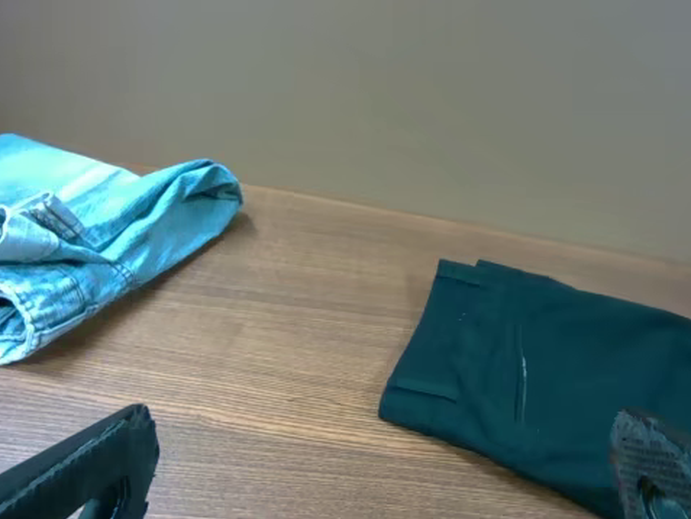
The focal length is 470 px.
1. I need to line up with the cloth @ (536, 354). How far sideways? Answer in inches. Round it. Reply in plain English.
Around 5 inches to the right.
2. Camera-to-cloth @ (536, 354) range? Answer in inches. Round it. Reply in plain English.
16 inches, roughly.
3. How far past the fingertips, in the pointing direction, is the garment @ (54, 231)? Answer in inches. Round it. Reply in plain English.
Around 8 inches forward.
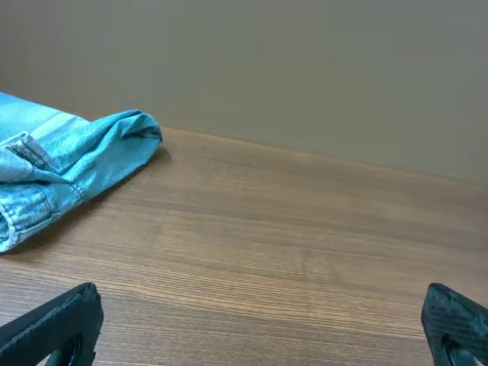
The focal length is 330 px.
4. I need to line up with the garment @ (29, 159). How far sideways? Answer in inches. Round it. Reply in plain English.
Around 9 inches to the left.
5. Camera-to-garment @ (29, 159) range? Answer in inches. Round it. Reply in plain English.
12 inches, roughly.
